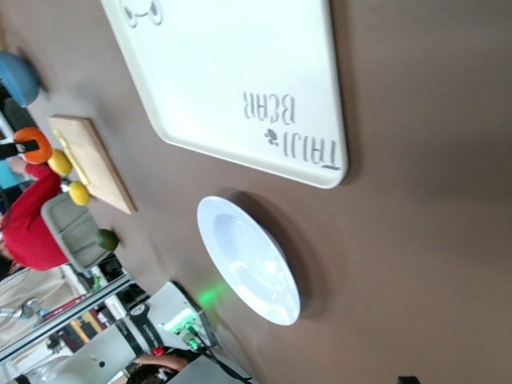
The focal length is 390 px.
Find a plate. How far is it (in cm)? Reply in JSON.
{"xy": [244, 253], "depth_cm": 61.4}
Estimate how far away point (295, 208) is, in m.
0.462
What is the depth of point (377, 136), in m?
0.320
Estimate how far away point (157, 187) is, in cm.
77.4
